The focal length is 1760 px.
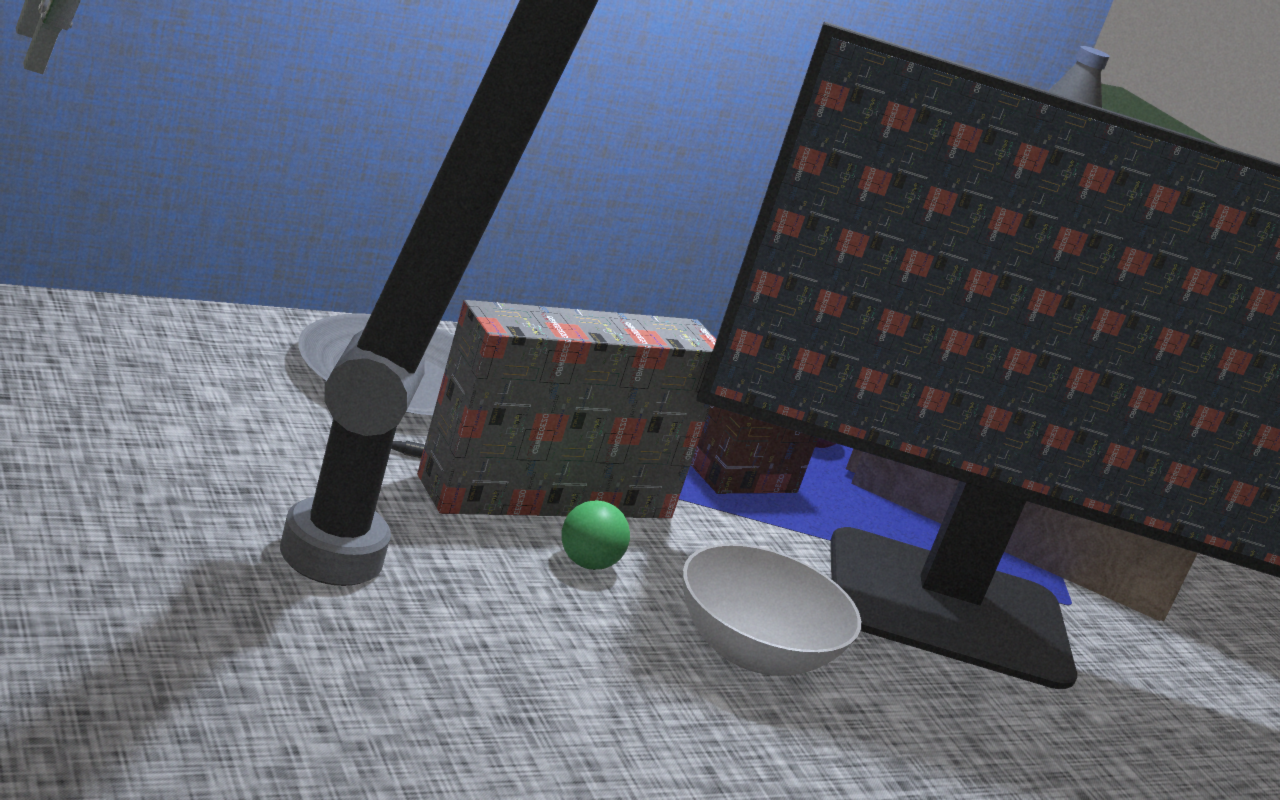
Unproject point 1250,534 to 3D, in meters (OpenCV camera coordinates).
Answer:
(0.524, 0.115, 1.514)

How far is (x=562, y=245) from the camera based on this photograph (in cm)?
214.3

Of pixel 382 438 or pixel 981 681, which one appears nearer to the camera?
pixel 382 438

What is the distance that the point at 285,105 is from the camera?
6.276 ft

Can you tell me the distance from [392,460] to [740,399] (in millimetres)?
305

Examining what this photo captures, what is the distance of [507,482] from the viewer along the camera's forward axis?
4.852 ft

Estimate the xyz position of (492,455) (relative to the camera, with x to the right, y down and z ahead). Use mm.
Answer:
(-122, 46, 1458)

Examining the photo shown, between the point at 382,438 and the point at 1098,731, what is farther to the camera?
the point at 1098,731

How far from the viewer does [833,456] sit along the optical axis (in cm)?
179.3

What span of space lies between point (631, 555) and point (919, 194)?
15.19 inches

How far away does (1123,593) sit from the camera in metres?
1.678

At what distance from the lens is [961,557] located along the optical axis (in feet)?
5.110

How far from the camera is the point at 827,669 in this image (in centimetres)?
142.6

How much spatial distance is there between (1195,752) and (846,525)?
0.373 meters

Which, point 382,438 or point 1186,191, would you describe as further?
point 1186,191

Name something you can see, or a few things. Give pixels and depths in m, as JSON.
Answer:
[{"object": "bowl", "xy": [767, 609], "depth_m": 1.460}, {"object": "ball", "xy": [595, 535], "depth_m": 1.425}]

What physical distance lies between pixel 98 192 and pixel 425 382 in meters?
0.475

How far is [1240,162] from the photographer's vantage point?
1385mm
